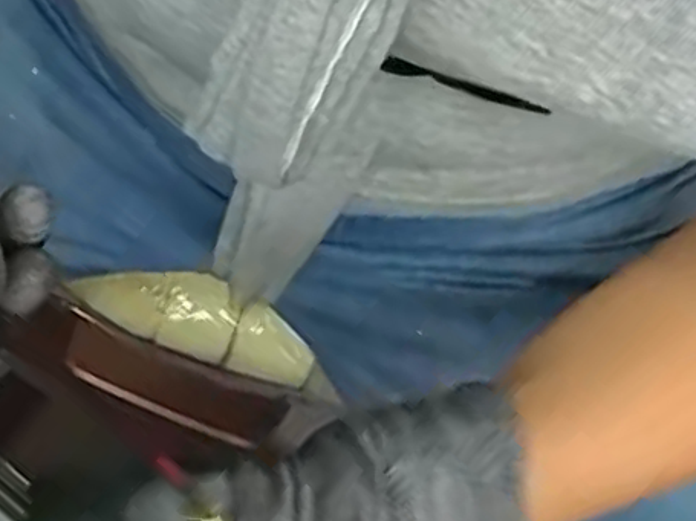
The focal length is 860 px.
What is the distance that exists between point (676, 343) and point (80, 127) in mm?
263

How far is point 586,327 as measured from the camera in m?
0.32

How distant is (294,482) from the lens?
0.878ft

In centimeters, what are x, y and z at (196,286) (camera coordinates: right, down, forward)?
(-9.3, 1.6, 51.1)

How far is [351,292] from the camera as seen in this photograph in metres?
0.45

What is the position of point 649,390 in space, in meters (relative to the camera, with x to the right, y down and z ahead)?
(0.090, 0.040, 0.301)

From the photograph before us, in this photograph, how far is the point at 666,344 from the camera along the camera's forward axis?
0.31 meters

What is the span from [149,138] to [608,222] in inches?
8.30

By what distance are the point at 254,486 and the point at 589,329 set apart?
130mm

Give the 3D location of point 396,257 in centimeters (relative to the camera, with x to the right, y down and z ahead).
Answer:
(2.0, -0.2, 43.6)

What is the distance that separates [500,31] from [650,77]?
28mm

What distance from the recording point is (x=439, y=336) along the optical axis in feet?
1.45

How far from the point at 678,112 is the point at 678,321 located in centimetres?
14.9

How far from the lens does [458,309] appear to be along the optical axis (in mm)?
434

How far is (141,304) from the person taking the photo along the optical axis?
507 millimetres

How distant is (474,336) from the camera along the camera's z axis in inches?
17.08

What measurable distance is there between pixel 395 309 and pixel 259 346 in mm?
113

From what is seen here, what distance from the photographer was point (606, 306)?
32.6 cm
